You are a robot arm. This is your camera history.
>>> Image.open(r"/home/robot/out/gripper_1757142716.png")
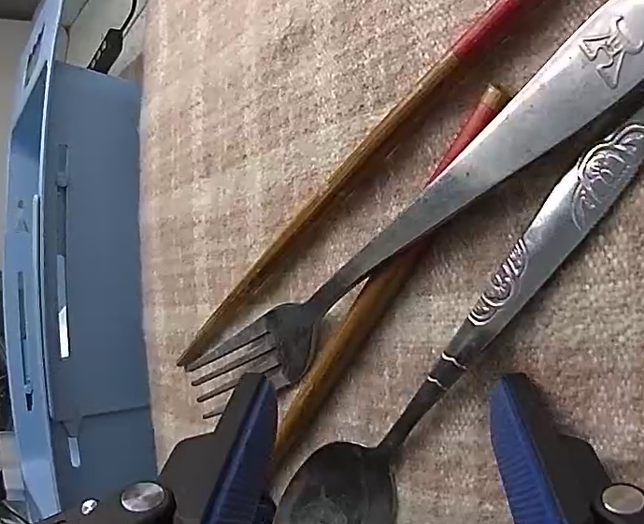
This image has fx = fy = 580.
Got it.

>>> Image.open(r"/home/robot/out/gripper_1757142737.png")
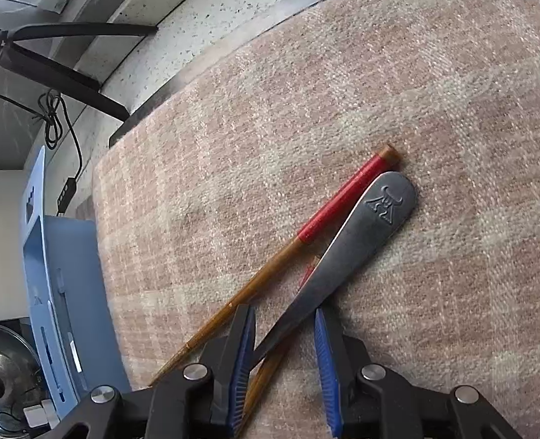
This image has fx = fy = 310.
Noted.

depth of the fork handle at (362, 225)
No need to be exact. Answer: 0.10 meters
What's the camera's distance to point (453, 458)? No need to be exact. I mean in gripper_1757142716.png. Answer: 0.13 meters
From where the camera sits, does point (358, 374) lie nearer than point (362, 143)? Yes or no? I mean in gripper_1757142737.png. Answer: yes
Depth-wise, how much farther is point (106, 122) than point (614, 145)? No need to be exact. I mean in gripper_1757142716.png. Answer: 0.18 meters
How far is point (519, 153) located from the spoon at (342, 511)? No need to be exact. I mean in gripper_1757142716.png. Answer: 0.11 meters
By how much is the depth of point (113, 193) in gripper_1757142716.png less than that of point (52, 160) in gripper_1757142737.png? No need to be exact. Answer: 0.18 meters
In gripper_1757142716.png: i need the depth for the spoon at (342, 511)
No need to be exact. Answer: 0.15 meters
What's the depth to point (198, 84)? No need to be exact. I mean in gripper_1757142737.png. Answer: 0.16 meters
